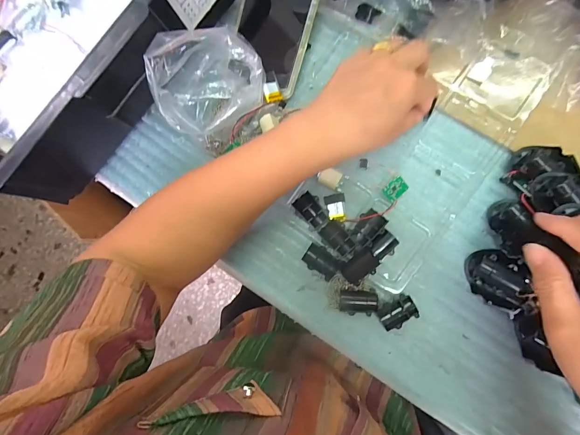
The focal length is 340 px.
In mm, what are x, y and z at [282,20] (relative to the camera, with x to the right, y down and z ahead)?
(-12, -314, 538)

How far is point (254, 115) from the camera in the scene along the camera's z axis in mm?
372

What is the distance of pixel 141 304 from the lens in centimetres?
24.5

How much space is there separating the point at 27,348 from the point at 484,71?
448 mm

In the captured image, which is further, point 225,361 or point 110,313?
point 225,361

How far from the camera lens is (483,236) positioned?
34.2 centimetres

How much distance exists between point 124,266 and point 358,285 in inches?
8.66

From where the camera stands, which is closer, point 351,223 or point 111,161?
point 351,223

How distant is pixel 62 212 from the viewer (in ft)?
2.137

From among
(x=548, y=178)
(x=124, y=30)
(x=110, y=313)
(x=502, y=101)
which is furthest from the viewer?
(x=502, y=101)

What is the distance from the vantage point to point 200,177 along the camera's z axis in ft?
0.882

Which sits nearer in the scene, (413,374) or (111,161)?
(413,374)

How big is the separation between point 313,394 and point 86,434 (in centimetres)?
16.6

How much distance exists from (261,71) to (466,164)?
0.230 meters

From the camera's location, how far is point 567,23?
13.65 inches

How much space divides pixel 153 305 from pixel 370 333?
0.213 meters

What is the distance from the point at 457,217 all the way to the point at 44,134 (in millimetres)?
394

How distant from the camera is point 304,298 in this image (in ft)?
1.183

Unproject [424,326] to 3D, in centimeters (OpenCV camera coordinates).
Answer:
(13.6, 11.0, 34.0)

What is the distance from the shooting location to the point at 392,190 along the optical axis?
0.346 m

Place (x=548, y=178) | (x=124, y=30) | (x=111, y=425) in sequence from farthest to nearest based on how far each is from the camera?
(x=548, y=178)
(x=124, y=30)
(x=111, y=425)

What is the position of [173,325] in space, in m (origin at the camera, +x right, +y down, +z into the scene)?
(-0.383, 0.354, 1.110)

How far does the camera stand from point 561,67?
33.9 centimetres
